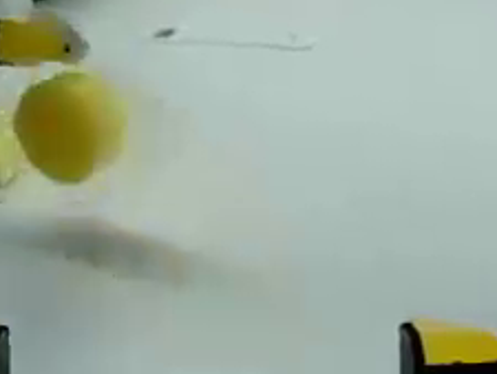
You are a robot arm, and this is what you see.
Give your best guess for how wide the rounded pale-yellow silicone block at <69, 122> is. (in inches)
about 2.9 inches
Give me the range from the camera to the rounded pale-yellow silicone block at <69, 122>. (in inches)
about 11.7 inches
